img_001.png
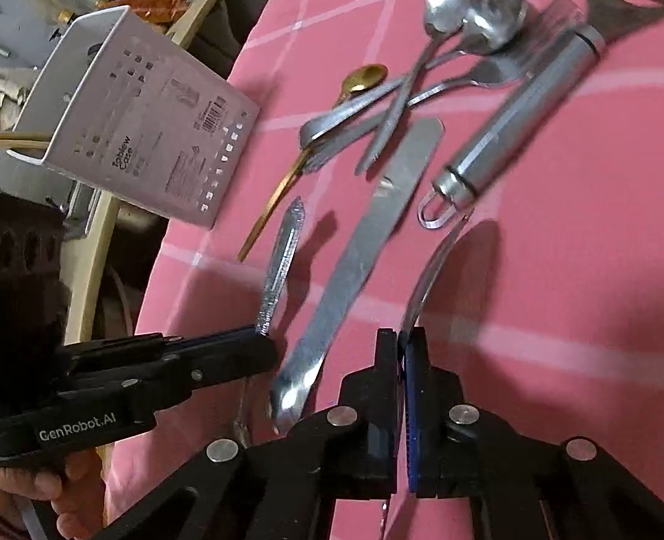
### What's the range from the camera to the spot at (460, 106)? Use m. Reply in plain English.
The camera is 0.155m from the spot at (460, 106).

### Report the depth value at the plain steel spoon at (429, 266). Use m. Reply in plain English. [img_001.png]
Somewhere near 0.130m.

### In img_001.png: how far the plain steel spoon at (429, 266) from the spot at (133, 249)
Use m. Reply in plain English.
It's about 0.688m.

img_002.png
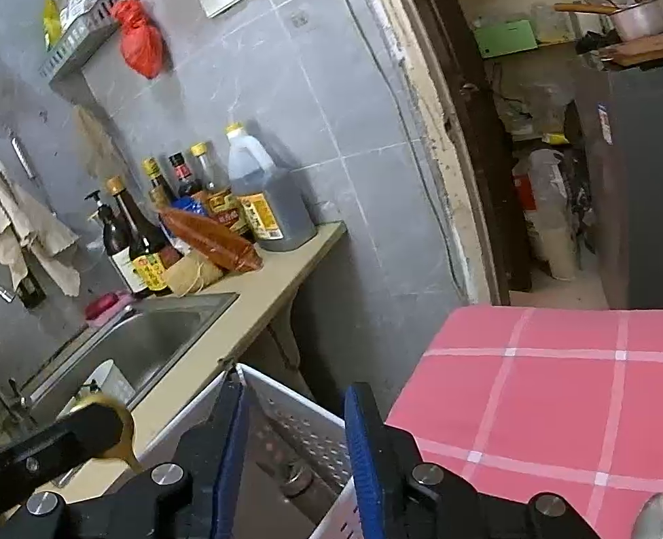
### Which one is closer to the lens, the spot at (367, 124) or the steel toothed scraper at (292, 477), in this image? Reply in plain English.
The steel toothed scraper at (292, 477), I think.

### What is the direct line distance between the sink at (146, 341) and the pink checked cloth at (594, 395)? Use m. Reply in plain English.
The distance is about 0.795m.

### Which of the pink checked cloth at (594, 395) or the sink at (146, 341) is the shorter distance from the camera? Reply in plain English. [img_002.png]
The pink checked cloth is closest.

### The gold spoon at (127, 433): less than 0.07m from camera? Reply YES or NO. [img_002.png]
NO

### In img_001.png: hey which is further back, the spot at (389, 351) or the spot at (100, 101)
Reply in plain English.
That would be the spot at (100, 101).

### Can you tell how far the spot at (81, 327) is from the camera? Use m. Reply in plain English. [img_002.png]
I'd say 0.830m.

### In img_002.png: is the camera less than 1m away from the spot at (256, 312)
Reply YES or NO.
YES

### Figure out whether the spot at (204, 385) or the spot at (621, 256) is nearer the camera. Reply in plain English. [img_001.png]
the spot at (621, 256)

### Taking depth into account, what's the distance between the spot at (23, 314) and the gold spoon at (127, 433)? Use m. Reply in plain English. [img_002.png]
approx 0.814m

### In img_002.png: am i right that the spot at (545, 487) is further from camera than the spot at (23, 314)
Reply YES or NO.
NO

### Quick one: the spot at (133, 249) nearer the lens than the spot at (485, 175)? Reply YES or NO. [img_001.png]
NO

